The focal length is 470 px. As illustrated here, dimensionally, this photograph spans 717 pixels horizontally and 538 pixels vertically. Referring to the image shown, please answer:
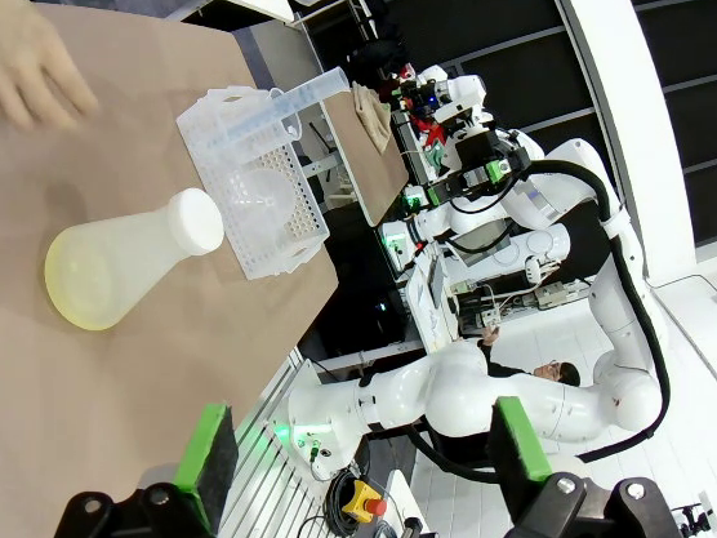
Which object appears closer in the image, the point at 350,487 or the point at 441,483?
the point at 350,487

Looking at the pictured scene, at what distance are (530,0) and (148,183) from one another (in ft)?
15.449

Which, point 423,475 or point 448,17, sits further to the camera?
point 448,17

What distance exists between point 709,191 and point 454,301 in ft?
11.132

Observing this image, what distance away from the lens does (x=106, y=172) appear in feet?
1.547

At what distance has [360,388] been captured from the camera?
87.3cm

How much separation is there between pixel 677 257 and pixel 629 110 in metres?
1.659

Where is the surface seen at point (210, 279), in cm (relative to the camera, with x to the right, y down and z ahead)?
(-19.8, 1.3, 60.6)

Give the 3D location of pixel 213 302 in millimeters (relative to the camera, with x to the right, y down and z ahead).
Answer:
(-192, 44, 598)

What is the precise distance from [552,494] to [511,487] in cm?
2.3

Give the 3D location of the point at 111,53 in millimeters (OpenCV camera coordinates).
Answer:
(-330, -290, 517)

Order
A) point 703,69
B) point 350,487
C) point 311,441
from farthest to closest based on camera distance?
point 703,69 > point 350,487 > point 311,441

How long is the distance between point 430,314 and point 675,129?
3.664 m

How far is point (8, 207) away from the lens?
1.106 feet

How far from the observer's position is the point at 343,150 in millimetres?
1765

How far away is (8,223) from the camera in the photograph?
0.334 meters

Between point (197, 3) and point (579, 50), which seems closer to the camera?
point (197, 3)

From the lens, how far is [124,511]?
0.298 feet

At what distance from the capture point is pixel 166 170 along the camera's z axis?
578 millimetres

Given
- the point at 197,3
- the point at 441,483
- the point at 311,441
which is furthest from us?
the point at 441,483

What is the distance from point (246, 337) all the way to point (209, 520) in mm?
555

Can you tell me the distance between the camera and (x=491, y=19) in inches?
162.20

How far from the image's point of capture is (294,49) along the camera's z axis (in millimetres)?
3967
